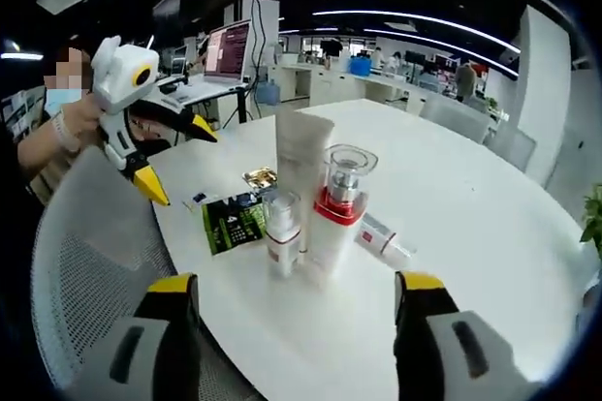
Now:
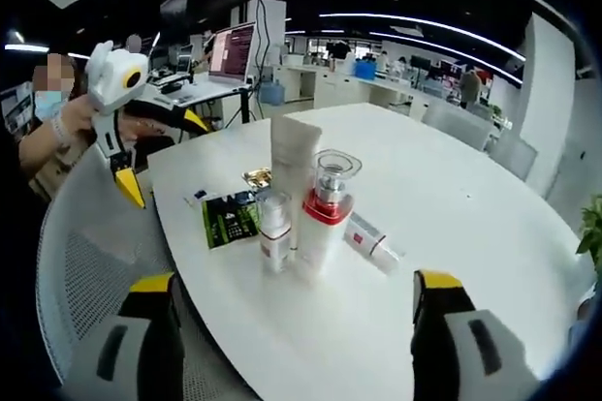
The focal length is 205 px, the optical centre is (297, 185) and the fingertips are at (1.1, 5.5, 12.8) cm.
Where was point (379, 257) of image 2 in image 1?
[390, 255]
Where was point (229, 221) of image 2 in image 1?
[231, 224]
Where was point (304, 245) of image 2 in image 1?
[315, 247]
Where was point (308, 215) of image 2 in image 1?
[320, 215]
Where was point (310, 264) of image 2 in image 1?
[321, 267]
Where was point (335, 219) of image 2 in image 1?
[350, 219]
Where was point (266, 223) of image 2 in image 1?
[274, 225]
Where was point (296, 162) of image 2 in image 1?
[305, 159]
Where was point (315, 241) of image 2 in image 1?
[327, 243]
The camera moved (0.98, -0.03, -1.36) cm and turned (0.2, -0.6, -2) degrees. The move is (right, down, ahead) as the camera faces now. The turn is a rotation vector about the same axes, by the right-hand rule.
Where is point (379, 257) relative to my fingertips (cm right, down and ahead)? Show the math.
Same point in image 1: (390, 255)
Lens distortion: too large to triangulate
Depth ≈ 26.2 cm
Right of the camera ≈ 11.7 cm
Down from the camera ≈ 10.3 cm
From the fingertips = (right, down, depth) − fingertips = (11.7, 10.3, 26.2) − (1.1, 5.5, 12.8) = (10.6, 4.8, 13.4) cm
Between the fingers? no
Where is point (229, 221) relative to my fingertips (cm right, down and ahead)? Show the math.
Same point in image 1: (231, 224)
Lens distortion: small
Corrected for the turn = (231, 224) rotated by (-0.2, 0.6, 2) degrees = (232, 222)
Shift in x = 232 − 229 = 3 px, too small to triangulate
Depth ≈ 31.3 cm
Right of the camera ≈ -11.0 cm
Down from the camera ≈ 5.8 cm
From the fingertips = (right, down, depth) − fingertips = (-11.0, 5.8, 31.3) − (1.1, 5.5, 12.8) = (-12.1, 0.3, 18.5) cm
Between the fingers? no
